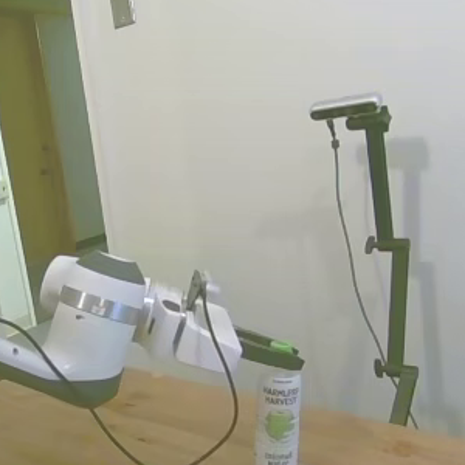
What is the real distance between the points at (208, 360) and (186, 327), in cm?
4.6
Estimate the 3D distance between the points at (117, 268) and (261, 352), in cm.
23.5
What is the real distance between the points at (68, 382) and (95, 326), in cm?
6.7
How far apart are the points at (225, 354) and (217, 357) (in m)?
0.010
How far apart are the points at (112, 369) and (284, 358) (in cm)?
24.4
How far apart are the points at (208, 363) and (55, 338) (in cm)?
18.2
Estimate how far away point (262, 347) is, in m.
0.794
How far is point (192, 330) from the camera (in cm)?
72.4
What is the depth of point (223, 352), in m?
0.721
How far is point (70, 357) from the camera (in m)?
0.679
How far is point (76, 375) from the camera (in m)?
0.675
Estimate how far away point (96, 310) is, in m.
0.678
